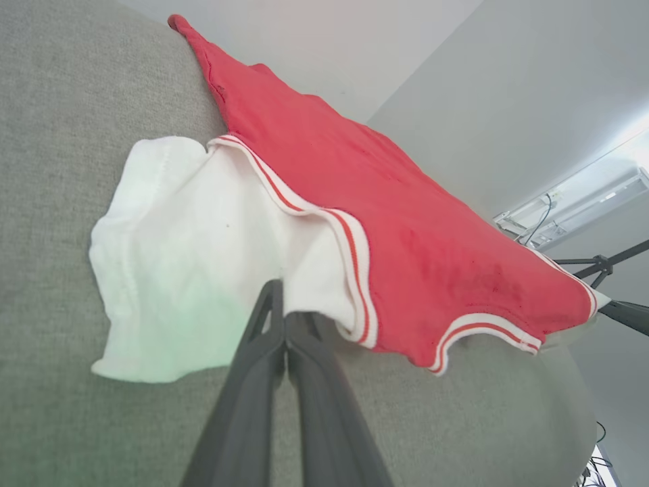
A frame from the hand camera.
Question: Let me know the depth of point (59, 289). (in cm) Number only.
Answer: 13.0

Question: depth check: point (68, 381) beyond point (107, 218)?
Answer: no

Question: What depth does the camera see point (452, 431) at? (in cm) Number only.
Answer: 26.3

